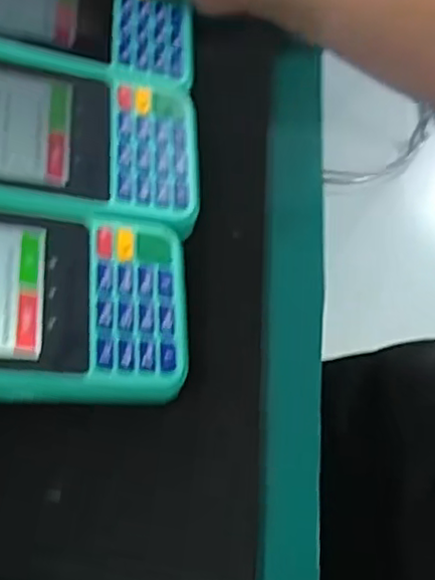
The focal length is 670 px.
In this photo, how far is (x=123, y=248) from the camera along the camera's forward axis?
0.898 ft

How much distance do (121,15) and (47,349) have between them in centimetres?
17.7

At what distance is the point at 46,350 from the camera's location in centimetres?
24.5

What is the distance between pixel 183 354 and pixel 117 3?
182mm

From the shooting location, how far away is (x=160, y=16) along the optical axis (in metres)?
0.34

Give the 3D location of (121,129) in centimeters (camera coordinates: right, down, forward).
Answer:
(-4.3, -7.0, 29.8)

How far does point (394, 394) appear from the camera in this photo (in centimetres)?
46.5

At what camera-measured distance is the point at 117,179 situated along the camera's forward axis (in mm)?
285

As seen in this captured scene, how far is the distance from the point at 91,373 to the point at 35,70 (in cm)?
14.1

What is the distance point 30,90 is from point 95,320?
0.11 metres

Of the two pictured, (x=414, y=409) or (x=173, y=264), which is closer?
(x=173, y=264)

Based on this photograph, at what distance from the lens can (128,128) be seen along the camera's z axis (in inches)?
11.80

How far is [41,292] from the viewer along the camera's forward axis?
254 mm

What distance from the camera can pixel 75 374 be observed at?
9.68 inches

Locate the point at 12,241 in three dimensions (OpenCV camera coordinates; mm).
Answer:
(-80, -19, 259)

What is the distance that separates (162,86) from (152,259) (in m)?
0.09

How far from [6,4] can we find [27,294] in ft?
0.47

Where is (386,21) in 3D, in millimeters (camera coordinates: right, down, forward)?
(89, -141, 369)

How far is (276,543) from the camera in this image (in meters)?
0.26
